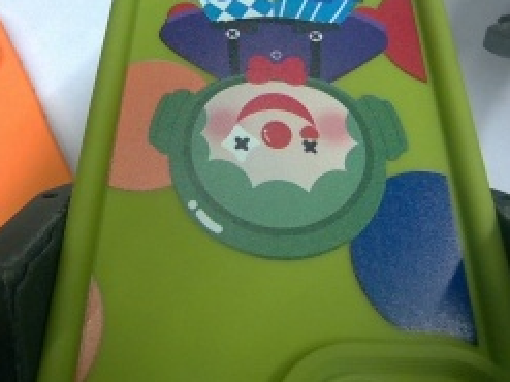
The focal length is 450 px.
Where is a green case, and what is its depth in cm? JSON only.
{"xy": [285, 246], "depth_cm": 7.2}
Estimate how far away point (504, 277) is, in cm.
7.0
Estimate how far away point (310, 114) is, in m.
0.081
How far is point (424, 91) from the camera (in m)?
0.084
